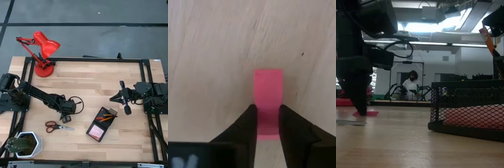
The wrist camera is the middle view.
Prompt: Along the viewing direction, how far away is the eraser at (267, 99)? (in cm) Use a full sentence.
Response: The distance from the camera to the eraser at (267, 99) is 9.3 centimeters.

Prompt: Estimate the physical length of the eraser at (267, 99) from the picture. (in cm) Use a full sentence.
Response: The object referred to as the eraser at (267, 99) is roughly 4.4 centimeters long.

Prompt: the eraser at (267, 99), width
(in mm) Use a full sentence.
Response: The eraser at (267, 99) is approximately 16 millimeters in width.

